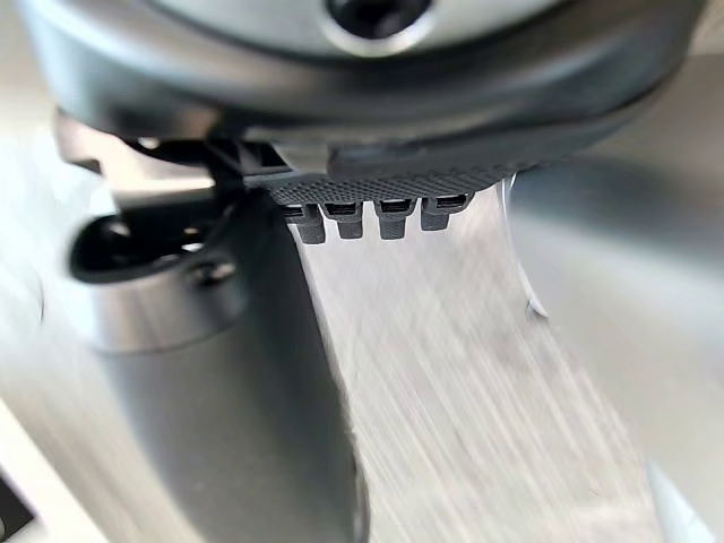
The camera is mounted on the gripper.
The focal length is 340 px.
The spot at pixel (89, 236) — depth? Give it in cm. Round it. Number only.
5
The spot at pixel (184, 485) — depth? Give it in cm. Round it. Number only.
6
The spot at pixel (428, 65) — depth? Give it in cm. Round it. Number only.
4
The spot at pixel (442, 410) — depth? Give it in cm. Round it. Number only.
70
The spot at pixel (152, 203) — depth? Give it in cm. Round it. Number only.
5
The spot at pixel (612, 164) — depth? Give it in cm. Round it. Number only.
10
